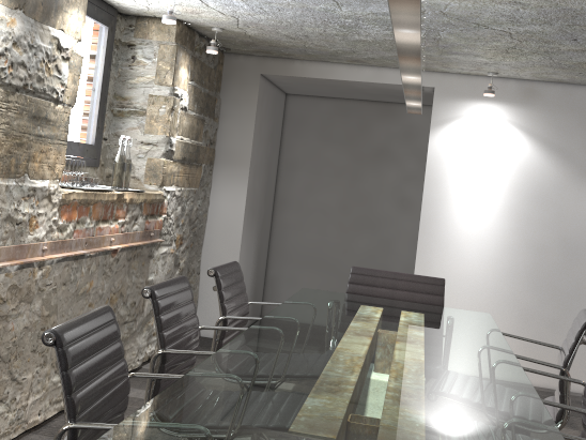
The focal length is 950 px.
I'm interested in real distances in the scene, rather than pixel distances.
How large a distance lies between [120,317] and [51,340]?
324 cm

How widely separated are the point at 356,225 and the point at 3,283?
4.99m

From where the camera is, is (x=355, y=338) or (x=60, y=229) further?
(x=60, y=229)

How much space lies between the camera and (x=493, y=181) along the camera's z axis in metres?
6.88

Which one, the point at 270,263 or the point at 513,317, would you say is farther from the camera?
the point at 270,263

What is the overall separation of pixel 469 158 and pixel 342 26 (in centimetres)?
190

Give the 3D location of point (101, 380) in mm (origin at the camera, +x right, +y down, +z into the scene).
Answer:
(-463, 385, 2293)

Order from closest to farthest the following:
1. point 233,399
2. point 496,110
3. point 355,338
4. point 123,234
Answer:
point 233,399 → point 355,338 → point 123,234 → point 496,110

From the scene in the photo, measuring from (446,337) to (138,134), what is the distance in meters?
2.83

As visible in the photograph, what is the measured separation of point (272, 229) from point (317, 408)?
627cm

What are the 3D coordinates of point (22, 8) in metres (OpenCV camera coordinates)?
(-1.04, -0.81, 3.54)

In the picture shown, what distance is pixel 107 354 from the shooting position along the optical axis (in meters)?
2.39

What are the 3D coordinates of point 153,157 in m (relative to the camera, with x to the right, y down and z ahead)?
(-0.86, -0.38, 5.82)

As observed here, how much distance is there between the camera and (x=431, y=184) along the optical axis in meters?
6.94

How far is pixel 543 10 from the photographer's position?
4415mm

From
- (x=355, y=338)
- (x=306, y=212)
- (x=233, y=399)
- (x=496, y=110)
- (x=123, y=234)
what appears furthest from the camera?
(x=306, y=212)

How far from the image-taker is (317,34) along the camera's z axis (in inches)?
229

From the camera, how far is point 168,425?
1908 millimetres

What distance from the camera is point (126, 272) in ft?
17.4

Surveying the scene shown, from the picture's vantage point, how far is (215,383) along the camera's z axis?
2340mm

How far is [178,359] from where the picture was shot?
3182 mm

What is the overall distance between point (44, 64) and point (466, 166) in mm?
3867

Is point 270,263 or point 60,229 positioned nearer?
point 60,229
